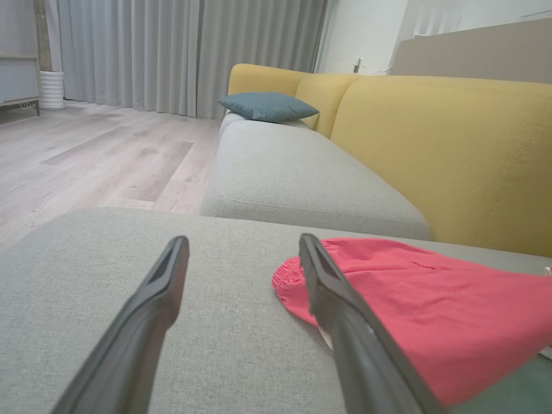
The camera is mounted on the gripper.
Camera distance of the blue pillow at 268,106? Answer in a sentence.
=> In camera coordinates, the blue pillow at 268,106 has a depth of 167 centimeters.
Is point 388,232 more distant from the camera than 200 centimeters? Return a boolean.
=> false
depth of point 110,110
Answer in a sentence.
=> The z-distance from the camera to point 110,110 is 308 centimeters.
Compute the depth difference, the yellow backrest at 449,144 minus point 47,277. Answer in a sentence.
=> The distance from the camera to the yellow backrest at 449,144 minus the distance to point 47,277 comes out to 51 centimeters.
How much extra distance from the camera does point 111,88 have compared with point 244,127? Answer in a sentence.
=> Relative to the camera, point 111,88 is deeper than point 244,127 by 198 centimeters.
